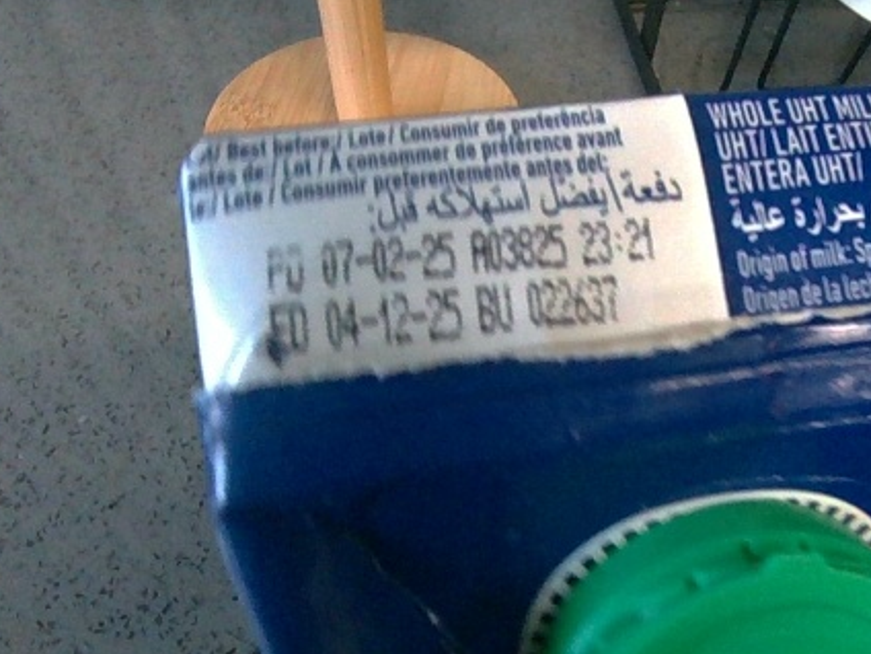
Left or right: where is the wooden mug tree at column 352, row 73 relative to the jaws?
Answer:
left
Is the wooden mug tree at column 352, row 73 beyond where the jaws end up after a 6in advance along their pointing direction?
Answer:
yes
